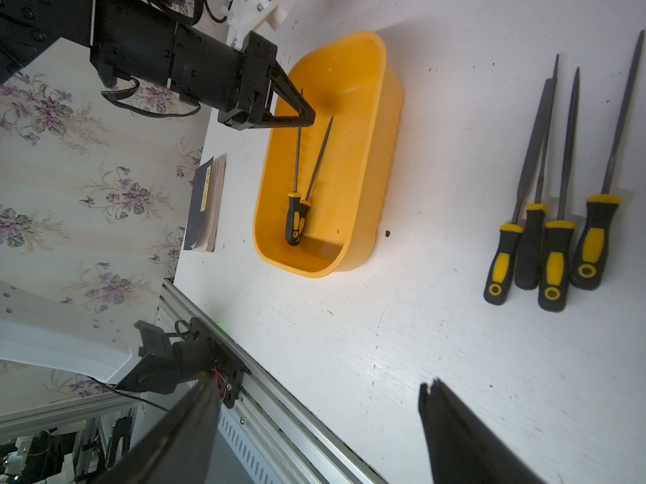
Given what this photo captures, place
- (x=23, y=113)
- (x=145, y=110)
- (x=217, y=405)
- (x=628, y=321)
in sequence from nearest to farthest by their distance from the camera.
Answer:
(x=217, y=405) < (x=628, y=321) < (x=23, y=113) < (x=145, y=110)

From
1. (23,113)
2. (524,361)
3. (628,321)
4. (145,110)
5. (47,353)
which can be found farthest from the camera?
(145,110)

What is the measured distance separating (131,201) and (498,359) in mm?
717

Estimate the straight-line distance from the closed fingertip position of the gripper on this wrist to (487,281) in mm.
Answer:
191

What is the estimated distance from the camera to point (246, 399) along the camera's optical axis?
1.347ft

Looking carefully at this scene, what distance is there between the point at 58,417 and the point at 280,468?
549 mm

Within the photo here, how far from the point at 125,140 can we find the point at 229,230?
32.5cm

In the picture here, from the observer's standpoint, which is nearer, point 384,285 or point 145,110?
point 384,285

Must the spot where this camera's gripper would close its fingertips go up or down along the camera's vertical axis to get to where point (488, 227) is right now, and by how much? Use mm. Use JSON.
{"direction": "up", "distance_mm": 62}

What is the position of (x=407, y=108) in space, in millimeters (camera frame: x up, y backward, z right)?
(137, -303, 93)

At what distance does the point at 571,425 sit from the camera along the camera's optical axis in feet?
0.64

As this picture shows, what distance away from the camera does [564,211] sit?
0.21 m

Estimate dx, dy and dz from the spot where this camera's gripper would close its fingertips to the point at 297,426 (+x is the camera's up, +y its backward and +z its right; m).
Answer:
(-0.167, -0.248, -0.029)

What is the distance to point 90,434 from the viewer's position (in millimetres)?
885

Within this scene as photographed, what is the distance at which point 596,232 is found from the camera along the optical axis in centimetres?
19.0

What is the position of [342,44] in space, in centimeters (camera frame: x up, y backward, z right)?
(20.8, -30.7, 2.2)

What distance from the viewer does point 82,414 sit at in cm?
58.3

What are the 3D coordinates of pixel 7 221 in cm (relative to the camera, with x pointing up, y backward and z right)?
(3.6, -47.3, -57.8)

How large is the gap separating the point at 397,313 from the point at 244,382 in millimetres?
278

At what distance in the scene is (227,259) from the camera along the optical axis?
50.3cm

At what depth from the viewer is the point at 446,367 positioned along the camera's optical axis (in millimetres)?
246

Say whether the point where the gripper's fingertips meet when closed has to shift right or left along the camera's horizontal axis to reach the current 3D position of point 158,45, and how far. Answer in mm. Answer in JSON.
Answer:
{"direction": "left", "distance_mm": 136}

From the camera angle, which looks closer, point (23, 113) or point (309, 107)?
point (309, 107)

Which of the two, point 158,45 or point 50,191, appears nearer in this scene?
point 158,45

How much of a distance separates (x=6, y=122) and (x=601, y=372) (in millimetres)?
831

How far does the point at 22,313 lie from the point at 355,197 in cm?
36.4

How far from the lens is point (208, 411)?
0.08 metres
